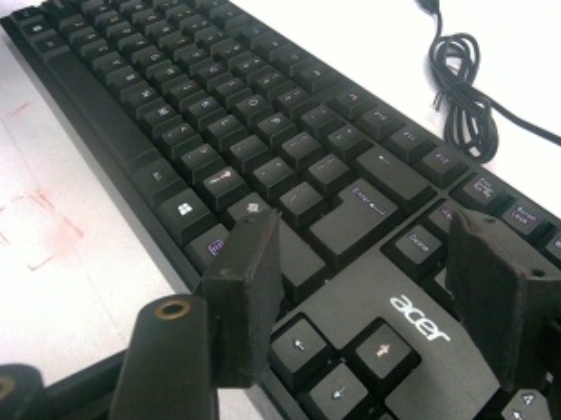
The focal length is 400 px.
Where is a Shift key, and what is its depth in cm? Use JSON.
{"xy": [360, 220], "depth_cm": 15.3}
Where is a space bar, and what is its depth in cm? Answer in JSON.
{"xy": [117, 131], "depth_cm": 18.7}
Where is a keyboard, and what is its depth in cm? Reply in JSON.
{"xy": [227, 128], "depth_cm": 18.4}
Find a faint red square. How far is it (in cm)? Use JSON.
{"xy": [24, 224], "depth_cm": 17.6}
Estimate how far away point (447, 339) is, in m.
0.130
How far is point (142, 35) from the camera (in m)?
0.243
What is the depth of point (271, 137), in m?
0.181
